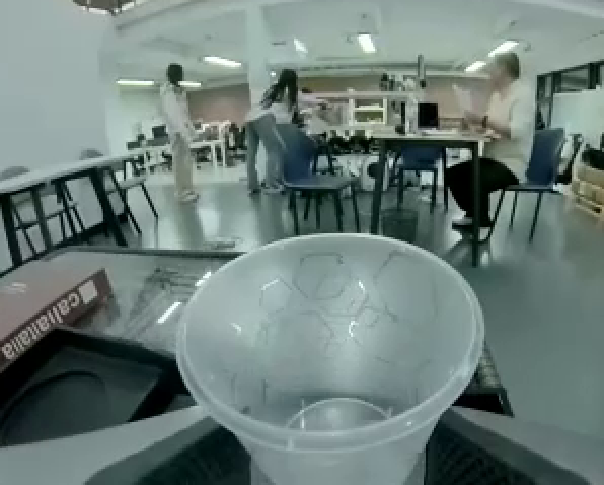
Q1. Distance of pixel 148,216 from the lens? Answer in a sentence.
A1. Looking through the camera, pixel 148,216 is about 318.5 cm away.

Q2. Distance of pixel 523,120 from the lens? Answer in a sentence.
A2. Looking through the camera, pixel 523,120 is about 151.9 cm away.

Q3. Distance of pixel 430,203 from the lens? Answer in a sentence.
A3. Looking through the camera, pixel 430,203 is about 264.7 cm away.

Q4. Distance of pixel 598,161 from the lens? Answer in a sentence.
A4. Looking through the camera, pixel 598,161 is about 243.5 cm away.

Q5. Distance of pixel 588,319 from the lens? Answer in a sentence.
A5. Looking through the camera, pixel 588,319 is about 106.4 cm away.

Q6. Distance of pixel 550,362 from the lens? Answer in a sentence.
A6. Looking through the camera, pixel 550,362 is about 90.3 cm away.

